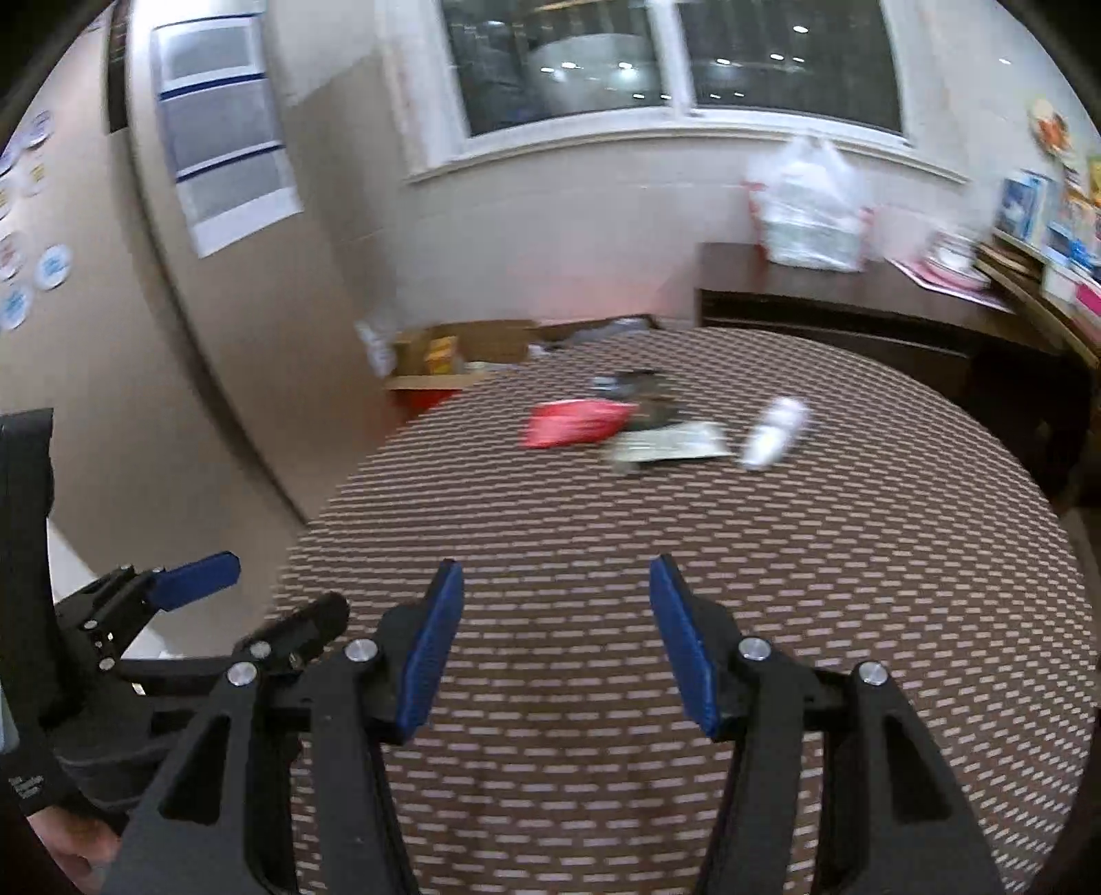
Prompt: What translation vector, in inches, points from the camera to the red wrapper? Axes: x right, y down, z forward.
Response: (0.0, -0.9, 11.6)

